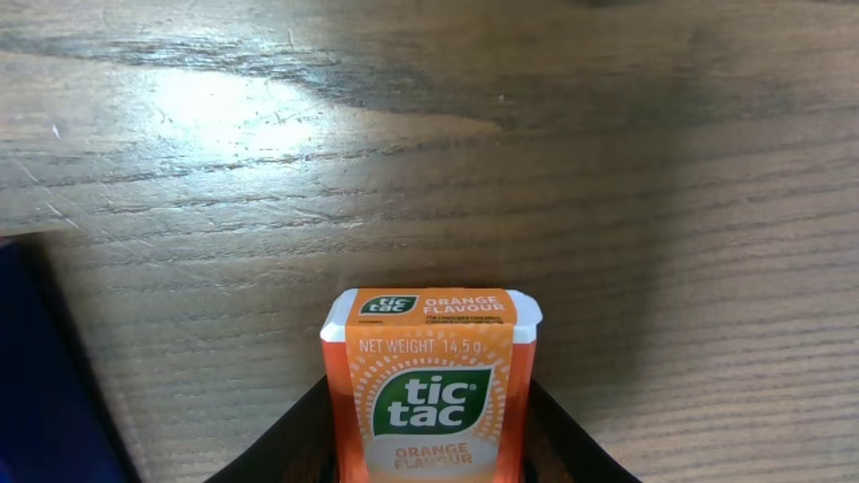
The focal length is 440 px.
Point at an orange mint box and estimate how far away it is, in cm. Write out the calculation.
Location: (427, 348)
Edges: (329, 385), (528, 385)
Apparent size = 528 - 329 = 199 px
Physical size ≈ 3.4 cm
Depth = focal length * physical size / apparent size = 440 * 3.4 / 199 = 7.5 cm
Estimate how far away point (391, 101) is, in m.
0.077
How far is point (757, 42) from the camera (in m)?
0.079
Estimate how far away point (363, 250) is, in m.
0.086
